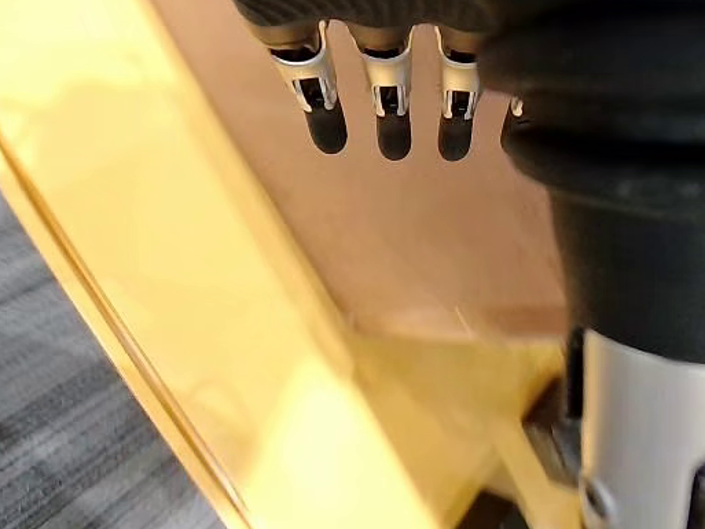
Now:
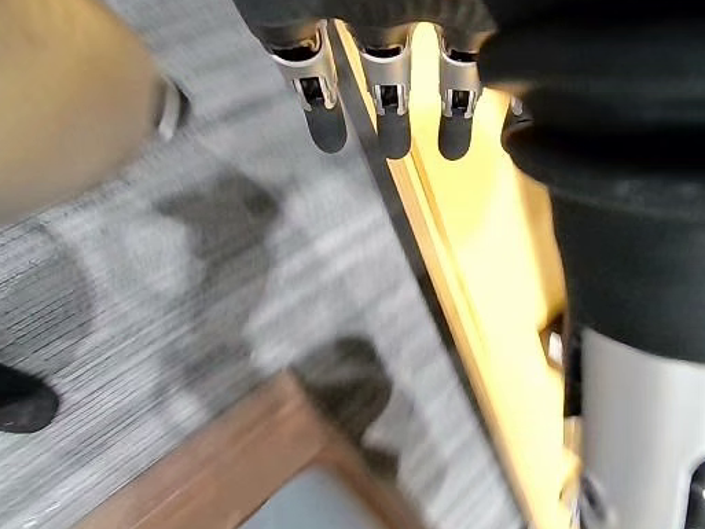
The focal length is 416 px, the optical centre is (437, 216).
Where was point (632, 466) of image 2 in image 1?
on the gripper
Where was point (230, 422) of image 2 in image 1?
out of view
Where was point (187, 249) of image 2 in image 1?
out of view
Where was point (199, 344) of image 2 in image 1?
out of view
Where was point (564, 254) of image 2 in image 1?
on the gripper
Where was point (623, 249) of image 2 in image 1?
on the gripper
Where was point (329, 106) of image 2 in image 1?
on the gripper
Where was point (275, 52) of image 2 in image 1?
on the gripper
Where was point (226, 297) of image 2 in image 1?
out of view
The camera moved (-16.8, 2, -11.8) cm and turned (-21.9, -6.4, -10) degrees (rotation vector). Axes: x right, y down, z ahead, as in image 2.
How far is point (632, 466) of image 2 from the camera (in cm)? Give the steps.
Same point in image 1: it moves with the camera, so can't triangulate
Depth ≈ 6.2 cm
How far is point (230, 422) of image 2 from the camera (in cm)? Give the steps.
Same point in image 1: out of view, so can't triangulate
Depth ≈ 58.9 cm
